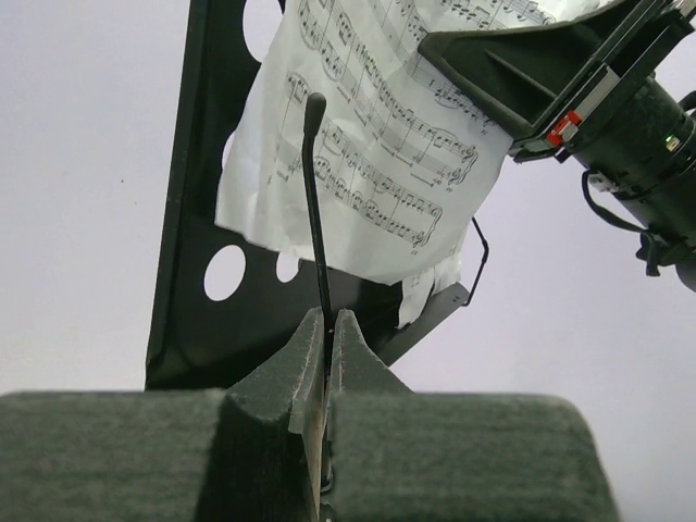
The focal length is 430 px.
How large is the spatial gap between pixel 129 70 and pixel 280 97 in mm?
411

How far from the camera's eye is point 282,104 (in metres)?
0.21

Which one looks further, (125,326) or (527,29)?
(125,326)

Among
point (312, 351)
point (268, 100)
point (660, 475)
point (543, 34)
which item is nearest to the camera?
point (312, 351)

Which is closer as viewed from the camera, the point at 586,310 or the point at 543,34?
the point at 543,34

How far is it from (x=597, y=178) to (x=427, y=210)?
103 mm

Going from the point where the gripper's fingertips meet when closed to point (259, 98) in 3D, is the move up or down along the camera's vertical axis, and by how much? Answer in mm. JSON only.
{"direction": "up", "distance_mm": 97}

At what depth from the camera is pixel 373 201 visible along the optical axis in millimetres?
265

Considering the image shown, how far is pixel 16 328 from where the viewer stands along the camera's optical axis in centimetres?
47.1

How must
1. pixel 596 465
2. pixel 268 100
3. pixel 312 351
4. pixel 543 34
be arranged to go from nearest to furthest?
pixel 596 465 < pixel 312 351 < pixel 268 100 < pixel 543 34

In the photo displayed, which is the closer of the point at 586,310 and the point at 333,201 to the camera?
the point at 333,201

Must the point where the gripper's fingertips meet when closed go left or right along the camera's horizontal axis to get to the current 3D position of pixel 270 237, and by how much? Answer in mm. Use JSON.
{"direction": "left", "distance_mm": 38}

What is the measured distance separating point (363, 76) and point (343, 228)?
0.09 meters

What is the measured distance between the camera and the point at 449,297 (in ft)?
1.16

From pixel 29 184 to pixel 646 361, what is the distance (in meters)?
0.93

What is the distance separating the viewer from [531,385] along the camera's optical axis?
0.83 m

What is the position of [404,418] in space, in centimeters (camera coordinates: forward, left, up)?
(3.2, -0.4, -1.2)

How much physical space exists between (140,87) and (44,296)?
0.27 meters

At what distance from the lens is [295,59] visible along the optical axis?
0.20 m

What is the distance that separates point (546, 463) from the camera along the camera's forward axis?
0.099ft

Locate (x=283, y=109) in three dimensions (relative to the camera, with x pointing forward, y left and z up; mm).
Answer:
(208, 33, 77)

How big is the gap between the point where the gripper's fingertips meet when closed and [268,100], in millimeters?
114

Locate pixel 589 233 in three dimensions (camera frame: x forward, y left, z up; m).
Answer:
(0.747, -0.421, 0.058)

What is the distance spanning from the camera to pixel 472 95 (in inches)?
9.35

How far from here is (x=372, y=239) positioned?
272 millimetres

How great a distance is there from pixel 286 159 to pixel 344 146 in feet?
0.13

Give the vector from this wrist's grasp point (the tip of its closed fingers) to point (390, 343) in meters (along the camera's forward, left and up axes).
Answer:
(0.153, -0.035, -0.035)
